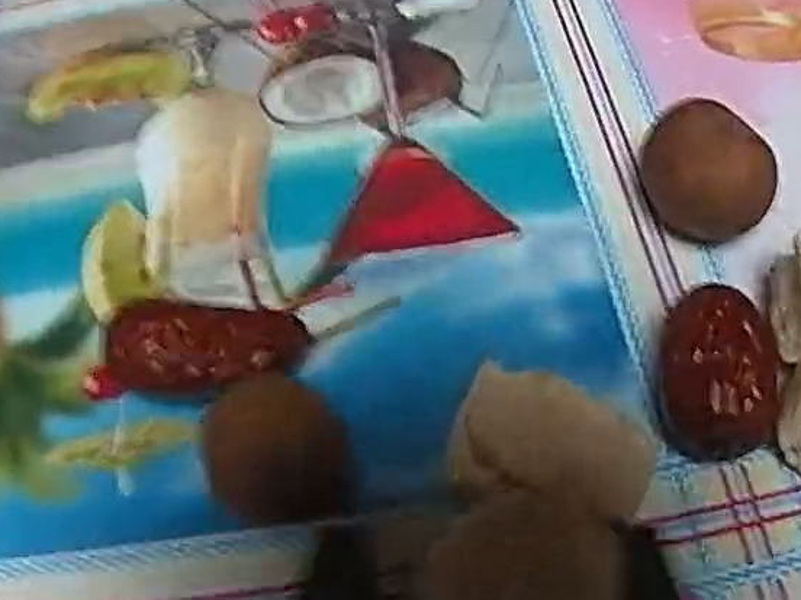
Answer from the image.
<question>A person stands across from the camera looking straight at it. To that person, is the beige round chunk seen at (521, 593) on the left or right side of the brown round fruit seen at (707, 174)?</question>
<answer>Right</answer>
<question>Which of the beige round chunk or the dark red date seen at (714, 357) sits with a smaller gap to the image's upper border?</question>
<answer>The dark red date</answer>
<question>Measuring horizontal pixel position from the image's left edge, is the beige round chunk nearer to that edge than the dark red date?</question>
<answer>Yes</answer>
